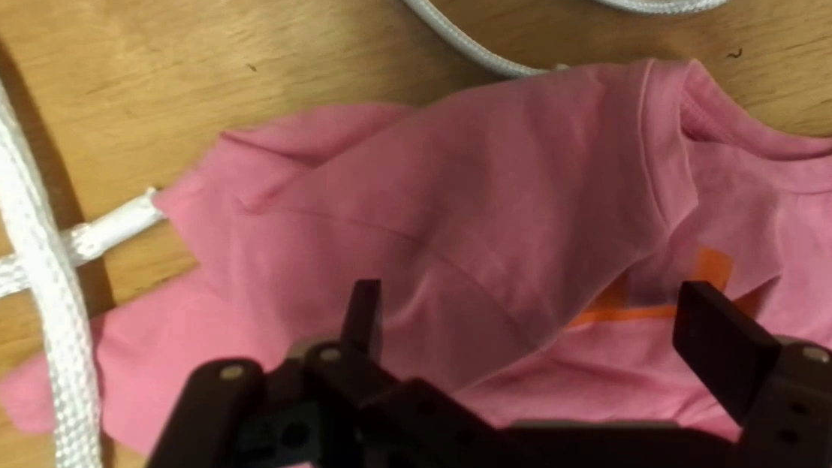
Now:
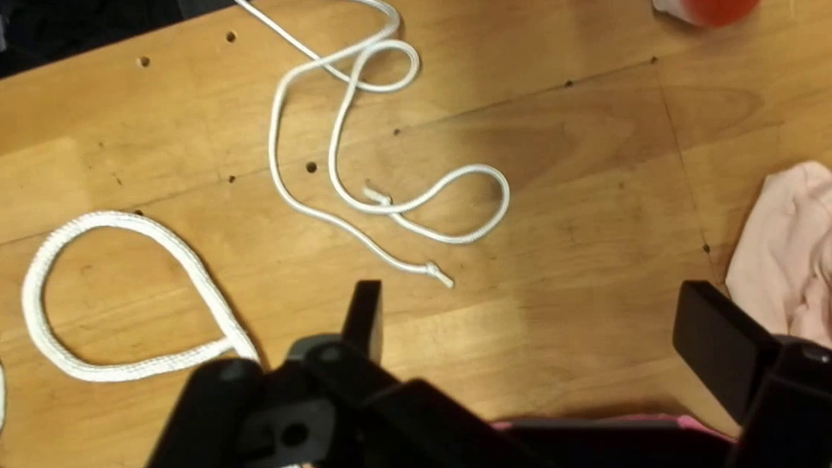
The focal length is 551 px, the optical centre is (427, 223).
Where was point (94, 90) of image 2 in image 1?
out of view
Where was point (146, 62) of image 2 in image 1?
out of view
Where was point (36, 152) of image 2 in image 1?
out of view
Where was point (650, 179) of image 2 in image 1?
out of view
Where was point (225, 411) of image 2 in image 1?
on the gripper
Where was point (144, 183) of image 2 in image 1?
out of view
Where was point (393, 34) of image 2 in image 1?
out of view
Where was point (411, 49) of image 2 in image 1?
out of view
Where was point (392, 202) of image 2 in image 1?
out of view
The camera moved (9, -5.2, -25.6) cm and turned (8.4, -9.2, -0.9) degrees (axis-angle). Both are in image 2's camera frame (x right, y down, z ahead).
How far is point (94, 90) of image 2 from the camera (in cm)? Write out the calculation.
Match in image 1: out of view, so can't triangulate
Depth by eye ≈ 48.9 cm
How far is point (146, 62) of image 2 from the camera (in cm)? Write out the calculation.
Match in image 1: out of view, so can't triangulate
Depth by eye ≈ 48.4 cm
